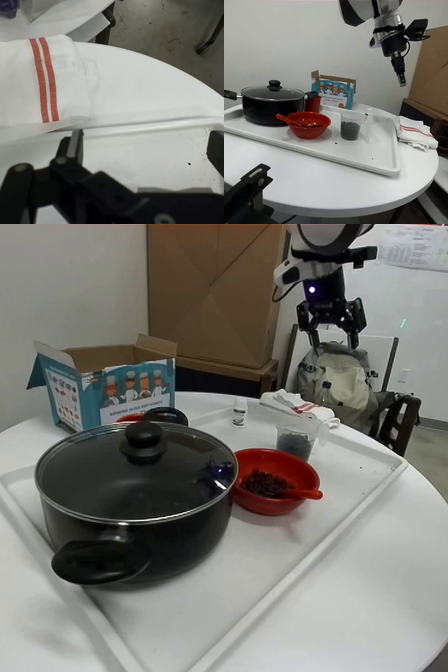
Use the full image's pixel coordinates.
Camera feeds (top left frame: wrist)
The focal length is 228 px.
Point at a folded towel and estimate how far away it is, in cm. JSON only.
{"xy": [11, 84], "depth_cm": 32.5}
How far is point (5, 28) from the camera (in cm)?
59.3
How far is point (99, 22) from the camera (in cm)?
78.5
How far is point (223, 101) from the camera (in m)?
0.42
